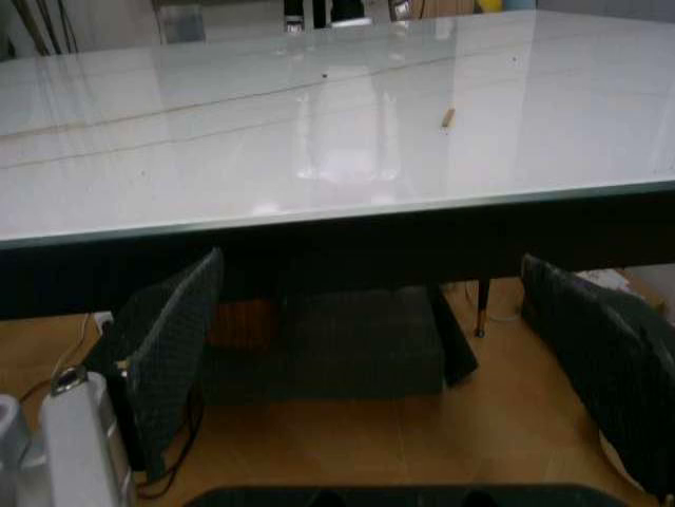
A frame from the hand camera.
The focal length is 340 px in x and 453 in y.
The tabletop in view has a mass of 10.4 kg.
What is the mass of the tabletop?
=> The tabletop has a mass of 10.4 kg.
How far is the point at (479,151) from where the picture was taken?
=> Around 7.8 inches
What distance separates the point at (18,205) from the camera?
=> Around 7.5 inches
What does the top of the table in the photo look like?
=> It is white and glossy, with thin brownish veins like marble.
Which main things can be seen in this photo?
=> Glossy table, small scrap, dark gripper fingers, cables, tiled floor
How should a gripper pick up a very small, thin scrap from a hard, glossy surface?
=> Pinch it gently by its sides, taking care not to scrape the surface.
